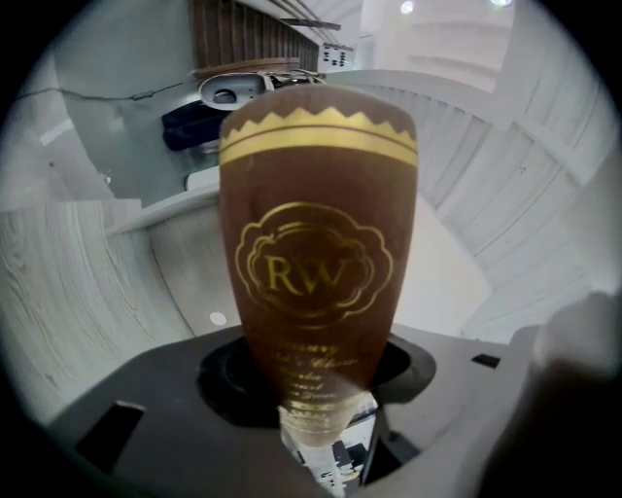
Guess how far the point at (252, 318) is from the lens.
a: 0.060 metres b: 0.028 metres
a
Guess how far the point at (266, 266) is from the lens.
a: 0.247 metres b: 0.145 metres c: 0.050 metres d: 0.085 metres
c
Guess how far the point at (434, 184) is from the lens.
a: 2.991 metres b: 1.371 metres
b
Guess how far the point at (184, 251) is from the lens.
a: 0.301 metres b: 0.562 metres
a
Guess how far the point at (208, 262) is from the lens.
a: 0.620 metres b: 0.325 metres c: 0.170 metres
b
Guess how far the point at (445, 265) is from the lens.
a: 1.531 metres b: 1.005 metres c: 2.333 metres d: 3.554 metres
b
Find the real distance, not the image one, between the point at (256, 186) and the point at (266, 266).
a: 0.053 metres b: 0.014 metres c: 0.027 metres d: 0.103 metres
c
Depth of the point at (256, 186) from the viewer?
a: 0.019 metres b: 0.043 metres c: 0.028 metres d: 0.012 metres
b
